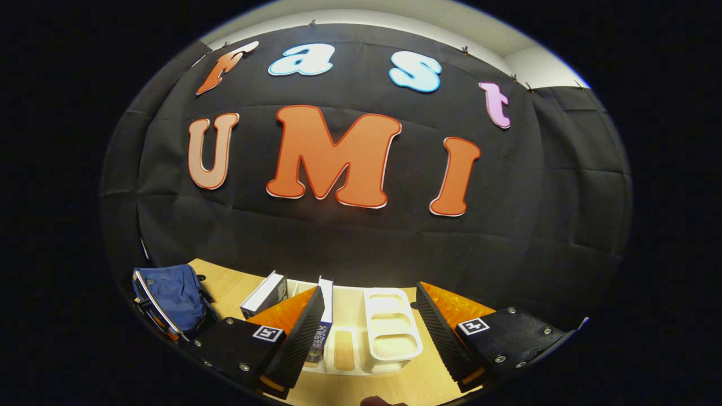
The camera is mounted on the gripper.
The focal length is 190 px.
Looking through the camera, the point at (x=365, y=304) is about 33.7 centimetres away.
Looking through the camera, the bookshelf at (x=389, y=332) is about 27.2 centimetres away.
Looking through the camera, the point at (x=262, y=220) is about 51.0 centimetres away.
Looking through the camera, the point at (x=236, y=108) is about 38.4 centimetres away.
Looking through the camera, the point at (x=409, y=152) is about 48.4 centimetres away.
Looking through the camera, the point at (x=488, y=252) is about 62.3 centimetres away.
